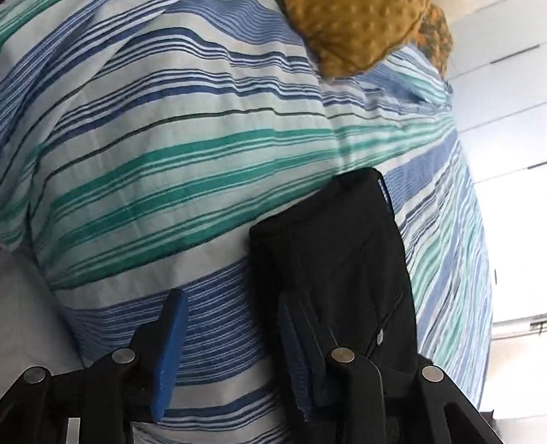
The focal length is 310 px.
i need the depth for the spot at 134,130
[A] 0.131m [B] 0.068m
[A] 0.131m
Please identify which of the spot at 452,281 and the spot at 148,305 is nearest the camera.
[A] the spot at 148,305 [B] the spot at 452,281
[A] the spot at 148,305
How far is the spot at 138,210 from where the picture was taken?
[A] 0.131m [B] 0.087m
[A] 0.131m
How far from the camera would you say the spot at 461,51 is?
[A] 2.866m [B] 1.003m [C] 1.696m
[C] 1.696m
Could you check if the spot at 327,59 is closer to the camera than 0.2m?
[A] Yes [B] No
[B] No
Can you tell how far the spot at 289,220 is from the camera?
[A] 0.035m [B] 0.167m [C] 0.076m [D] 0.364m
[B] 0.167m
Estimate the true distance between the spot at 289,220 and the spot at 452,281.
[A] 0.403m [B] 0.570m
[B] 0.570m
